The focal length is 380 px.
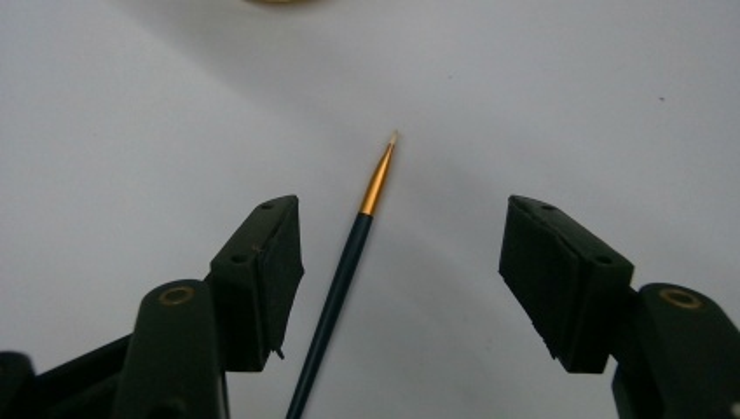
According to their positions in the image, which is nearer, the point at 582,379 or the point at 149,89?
the point at 582,379

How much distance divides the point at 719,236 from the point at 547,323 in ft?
0.517

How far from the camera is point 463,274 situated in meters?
0.171

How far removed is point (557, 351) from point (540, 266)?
18 millimetres

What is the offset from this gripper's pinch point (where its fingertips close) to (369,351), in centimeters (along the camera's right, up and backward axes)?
(-0.9, -5.5, -5.2)

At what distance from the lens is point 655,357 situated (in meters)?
0.056

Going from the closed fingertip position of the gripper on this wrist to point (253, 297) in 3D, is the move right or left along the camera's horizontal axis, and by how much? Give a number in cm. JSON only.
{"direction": "left", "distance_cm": 3.0}

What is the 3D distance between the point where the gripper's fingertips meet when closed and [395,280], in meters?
0.064

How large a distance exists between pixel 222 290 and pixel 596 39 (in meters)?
0.221

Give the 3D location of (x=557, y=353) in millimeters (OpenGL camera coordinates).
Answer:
(39, -30, -78)

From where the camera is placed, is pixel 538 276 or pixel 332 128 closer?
pixel 538 276

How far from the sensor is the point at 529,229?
0.089m

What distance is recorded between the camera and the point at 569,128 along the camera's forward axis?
0.187 meters

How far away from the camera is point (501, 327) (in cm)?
16.6

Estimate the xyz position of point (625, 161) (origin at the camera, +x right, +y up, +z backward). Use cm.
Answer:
(12.5, 2.3, -18.4)

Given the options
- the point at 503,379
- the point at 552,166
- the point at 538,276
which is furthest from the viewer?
the point at 552,166

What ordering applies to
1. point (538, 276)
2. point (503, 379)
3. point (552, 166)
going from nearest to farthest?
point (538, 276) → point (503, 379) → point (552, 166)

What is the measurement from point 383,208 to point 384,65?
7.5cm

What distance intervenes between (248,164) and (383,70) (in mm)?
82

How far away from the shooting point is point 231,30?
0.649 ft

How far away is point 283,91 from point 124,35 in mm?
92

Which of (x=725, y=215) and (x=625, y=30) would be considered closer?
(x=725, y=215)

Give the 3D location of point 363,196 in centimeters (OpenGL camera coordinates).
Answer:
(-0.2, 0.6, -17.6)

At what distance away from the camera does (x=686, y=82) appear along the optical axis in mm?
193

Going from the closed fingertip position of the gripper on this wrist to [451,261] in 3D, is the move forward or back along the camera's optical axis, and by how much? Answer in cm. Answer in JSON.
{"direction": "forward", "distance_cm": 6.0}

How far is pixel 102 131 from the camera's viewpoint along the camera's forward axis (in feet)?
0.612

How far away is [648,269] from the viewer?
0.566ft
